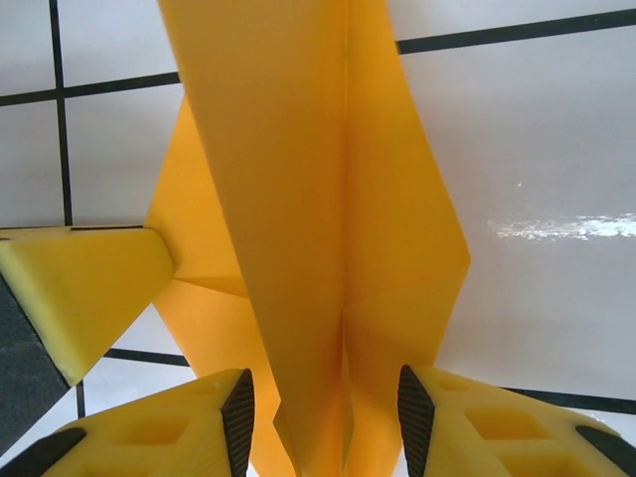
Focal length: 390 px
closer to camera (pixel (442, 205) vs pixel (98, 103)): pixel (442, 205)
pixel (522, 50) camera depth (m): 0.104
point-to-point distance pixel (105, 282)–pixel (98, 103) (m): 0.083
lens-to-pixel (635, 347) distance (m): 0.102
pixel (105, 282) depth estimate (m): 0.096
